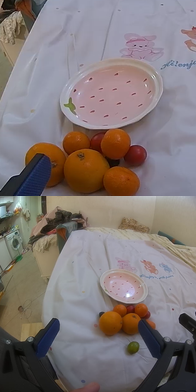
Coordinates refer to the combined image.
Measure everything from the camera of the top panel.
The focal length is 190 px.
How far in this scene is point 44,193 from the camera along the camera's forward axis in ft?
0.821

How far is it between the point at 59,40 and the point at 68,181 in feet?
1.497

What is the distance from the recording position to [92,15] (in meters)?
0.690

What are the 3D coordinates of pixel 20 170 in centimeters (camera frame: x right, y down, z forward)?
(-13.4, 11.8, 29.1)

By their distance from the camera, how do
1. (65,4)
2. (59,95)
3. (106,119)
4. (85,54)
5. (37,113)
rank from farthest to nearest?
1. (65,4)
2. (85,54)
3. (59,95)
4. (37,113)
5. (106,119)

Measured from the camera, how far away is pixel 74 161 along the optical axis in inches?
9.51

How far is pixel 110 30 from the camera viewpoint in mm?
576

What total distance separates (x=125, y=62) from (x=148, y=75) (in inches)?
2.62

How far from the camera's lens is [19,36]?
0.923m

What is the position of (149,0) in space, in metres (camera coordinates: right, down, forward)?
(0.202, -0.413, 0.720)

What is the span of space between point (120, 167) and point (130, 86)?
201mm

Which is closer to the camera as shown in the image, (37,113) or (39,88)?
(37,113)

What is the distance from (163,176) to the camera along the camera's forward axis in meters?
0.225

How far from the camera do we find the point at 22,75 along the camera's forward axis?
491mm

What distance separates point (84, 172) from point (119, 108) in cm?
15.9

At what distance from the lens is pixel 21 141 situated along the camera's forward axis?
13.05 inches

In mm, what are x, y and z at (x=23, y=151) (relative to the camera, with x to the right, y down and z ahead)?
(-134, 92, 317)

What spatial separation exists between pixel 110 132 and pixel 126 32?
39.0 cm

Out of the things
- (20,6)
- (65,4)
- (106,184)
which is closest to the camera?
(106,184)

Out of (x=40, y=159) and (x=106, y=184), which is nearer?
(x=40, y=159)

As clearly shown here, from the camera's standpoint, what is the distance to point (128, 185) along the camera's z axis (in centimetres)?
20.9

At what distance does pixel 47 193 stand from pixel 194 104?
0.907 ft

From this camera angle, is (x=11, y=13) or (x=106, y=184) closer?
(x=106, y=184)
